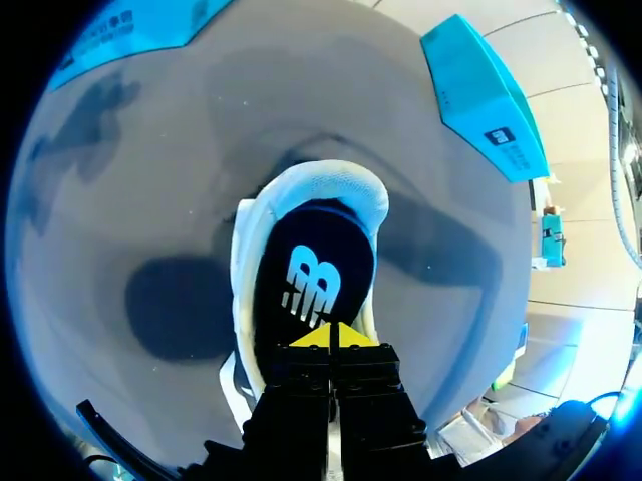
Between point (386, 263) and the black insole seen at (311, 276), how far is it? No need to be exact.

Estimated: 14 cm.

How far does the black insole seen at (311, 276) lie from the point of view of this shot? No need to be exact.

Its depth is about 11 cm.

how far apart point (440, 303) and point (399, 177)
No need to be exact.

approx 19 cm

If I'm looking through this camera, how far away is point (323, 376)? No need to be exact.

Depth: 7 cm.

Range to point (386, 263)? No need to be exact.

23 cm or so.

Determine whether point (399, 177) is positioned at a distance of less than 20 cm from the camera. Write 1 for yes and 0 for no.

0

Which is further into the scene, point (440, 303) or point (362, 88)?

Point (440, 303), it's more distant.

How far does the camera sit from point (249, 174)? No need to be exact.

17 cm from the camera.

